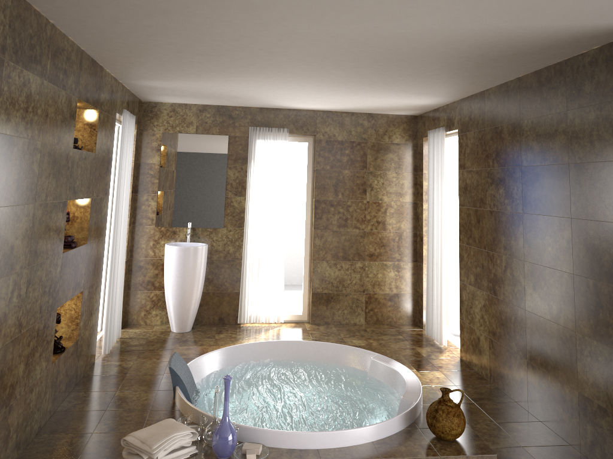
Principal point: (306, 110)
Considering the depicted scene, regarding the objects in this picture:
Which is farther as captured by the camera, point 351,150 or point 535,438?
point 351,150

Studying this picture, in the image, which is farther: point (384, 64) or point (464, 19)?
point (384, 64)

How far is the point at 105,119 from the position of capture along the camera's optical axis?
4.45m

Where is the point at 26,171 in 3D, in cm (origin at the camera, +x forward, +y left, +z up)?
(284, 154, -34)

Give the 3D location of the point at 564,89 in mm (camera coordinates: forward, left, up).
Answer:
(3548, -1768, 147)

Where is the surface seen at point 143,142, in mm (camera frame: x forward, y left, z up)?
(5990, 1882, -369)

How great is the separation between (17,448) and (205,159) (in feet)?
11.3

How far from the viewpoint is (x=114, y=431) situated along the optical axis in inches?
129

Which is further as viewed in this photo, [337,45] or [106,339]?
[106,339]

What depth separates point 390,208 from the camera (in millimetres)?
6261

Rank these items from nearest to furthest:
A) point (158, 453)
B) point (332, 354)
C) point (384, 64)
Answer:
point (158, 453)
point (384, 64)
point (332, 354)

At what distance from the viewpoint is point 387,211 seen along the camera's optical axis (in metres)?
6.25

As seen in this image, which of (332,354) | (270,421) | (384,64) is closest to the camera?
(270,421)

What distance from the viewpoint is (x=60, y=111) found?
3.33m

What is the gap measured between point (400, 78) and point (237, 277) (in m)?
3.11

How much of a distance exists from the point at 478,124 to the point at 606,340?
7.07 feet

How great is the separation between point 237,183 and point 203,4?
366 cm

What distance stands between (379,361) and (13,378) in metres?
2.63

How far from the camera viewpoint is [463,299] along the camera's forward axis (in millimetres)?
4919

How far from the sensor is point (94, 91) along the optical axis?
161 inches

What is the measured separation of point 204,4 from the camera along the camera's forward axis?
270 cm

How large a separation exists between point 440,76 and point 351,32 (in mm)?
1389

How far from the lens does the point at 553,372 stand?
351 centimetres
